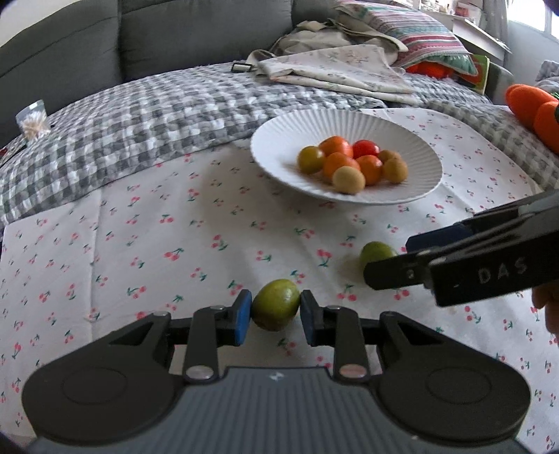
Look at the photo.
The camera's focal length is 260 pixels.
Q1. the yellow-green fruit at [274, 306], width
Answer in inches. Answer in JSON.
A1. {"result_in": 1.3}

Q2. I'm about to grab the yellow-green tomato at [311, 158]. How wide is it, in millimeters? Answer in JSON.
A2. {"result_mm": 26}

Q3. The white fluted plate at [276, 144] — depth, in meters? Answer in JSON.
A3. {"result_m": 0.286}

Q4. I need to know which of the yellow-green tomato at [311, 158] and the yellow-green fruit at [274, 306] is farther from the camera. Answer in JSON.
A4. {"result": "yellow-green tomato"}

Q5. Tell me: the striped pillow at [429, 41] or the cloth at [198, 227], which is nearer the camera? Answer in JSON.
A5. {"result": "cloth"}

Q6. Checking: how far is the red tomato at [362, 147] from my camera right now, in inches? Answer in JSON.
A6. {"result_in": 10.7}

